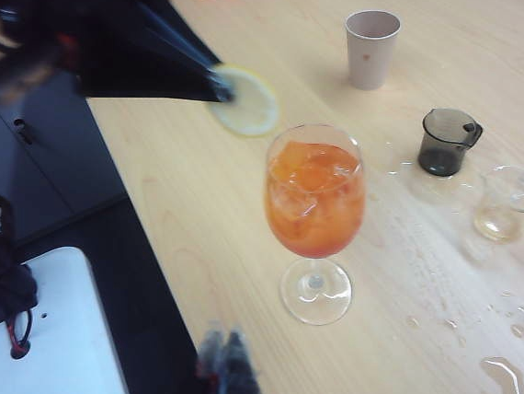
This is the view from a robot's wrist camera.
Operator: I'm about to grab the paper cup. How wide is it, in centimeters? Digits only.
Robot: 6.0
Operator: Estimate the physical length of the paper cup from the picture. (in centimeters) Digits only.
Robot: 11.1
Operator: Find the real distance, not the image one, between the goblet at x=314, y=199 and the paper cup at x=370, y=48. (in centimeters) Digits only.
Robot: 36.3
